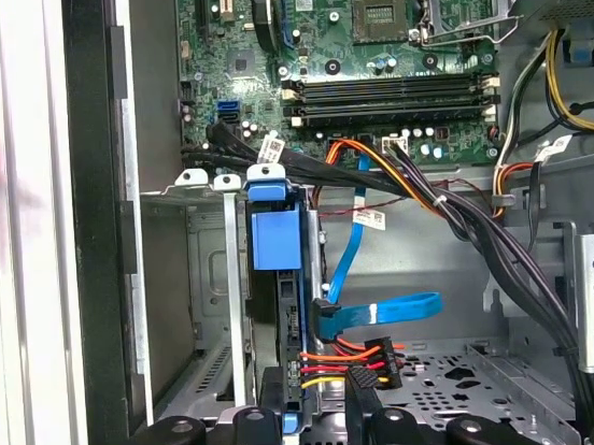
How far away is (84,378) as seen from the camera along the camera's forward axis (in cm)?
18.0

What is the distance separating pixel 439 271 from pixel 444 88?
145 millimetres

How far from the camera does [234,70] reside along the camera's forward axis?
33.6 cm

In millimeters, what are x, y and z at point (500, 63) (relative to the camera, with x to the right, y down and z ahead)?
(163, -127, 341)

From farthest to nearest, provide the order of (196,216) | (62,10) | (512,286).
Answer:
(196,216)
(512,286)
(62,10)

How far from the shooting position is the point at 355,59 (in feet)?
1.096

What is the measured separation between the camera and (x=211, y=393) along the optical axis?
23.9 centimetres

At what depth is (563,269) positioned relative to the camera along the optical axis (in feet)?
1.099

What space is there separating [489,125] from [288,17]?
0.178 m

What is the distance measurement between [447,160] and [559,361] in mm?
158

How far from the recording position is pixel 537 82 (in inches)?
13.24

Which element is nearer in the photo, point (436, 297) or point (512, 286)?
point (436, 297)

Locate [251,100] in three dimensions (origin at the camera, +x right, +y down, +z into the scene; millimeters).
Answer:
(-36, -96, 336)

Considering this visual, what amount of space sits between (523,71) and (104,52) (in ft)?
0.967

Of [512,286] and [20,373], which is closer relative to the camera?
[512,286]

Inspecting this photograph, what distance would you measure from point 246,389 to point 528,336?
0.220 metres

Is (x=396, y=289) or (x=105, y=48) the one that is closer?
(x=105, y=48)

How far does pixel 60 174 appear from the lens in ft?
1.176

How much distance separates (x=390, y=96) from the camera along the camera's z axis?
1.067ft

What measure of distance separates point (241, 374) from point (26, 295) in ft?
0.860

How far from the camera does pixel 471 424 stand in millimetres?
109

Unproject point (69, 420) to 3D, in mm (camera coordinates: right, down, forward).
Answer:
(-197, 172, 361)

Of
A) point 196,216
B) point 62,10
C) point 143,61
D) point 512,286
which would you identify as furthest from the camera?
point 196,216
